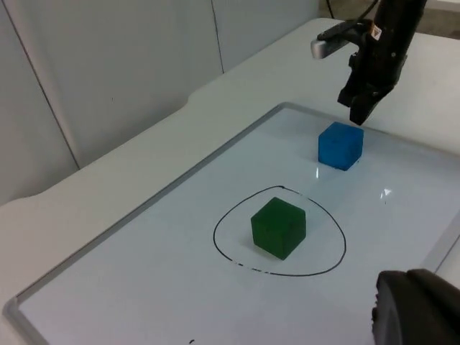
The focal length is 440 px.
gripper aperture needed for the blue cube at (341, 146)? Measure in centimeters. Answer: Approximately 7 centimetres
